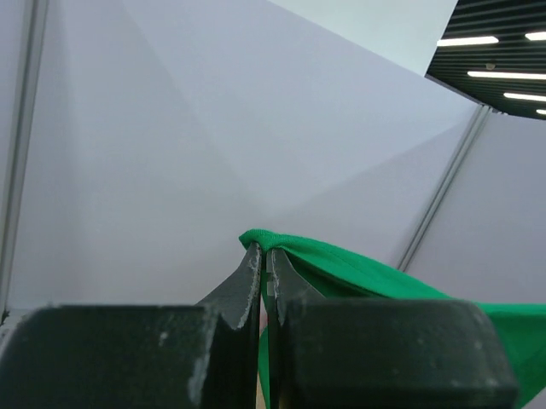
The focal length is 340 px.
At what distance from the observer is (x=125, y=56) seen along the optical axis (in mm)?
743

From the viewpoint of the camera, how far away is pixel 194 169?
884mm

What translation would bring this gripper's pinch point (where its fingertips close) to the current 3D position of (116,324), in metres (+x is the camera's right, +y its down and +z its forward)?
(-0.012, -0.007, -0.117)

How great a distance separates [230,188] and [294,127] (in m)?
0.24

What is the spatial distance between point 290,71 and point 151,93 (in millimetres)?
347

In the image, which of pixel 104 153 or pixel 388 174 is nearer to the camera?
pixel 104 153

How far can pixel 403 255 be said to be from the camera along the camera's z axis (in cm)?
121.9

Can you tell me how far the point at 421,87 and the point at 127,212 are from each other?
0.90 m

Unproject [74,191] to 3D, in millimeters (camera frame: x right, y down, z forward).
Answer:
(-492, -37, 820)

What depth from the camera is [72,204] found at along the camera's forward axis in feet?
2.72

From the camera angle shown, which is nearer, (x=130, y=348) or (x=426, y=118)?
(x=130, y=348)

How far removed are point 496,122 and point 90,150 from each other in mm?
1167

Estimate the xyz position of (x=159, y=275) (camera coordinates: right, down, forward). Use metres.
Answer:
(-0.333, 0.203, 0.976)

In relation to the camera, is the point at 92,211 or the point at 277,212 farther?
the point at 277,212

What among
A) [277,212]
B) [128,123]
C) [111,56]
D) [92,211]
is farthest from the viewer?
[277,212]

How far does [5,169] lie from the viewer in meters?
0.72

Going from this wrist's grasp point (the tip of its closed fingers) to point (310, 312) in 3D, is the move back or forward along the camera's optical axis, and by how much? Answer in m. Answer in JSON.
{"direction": "back", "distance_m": 0.113}

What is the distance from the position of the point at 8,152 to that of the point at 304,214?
2.462ft

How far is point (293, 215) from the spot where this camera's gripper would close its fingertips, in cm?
87.8

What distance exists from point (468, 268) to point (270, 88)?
0.79 m

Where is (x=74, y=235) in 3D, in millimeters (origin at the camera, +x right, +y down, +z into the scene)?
(-516, 76, 861)

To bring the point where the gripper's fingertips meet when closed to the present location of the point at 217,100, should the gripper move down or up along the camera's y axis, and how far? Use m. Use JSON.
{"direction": "up", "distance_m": 0.282}

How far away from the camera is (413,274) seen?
46.90 inches

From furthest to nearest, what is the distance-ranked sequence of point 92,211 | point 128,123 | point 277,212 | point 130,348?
point 277,212
point 92,211
point 128,123
point 130,348

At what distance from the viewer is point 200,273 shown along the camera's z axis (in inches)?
39.82

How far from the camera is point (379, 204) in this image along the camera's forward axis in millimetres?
1103

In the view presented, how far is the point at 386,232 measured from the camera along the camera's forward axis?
1159 mm
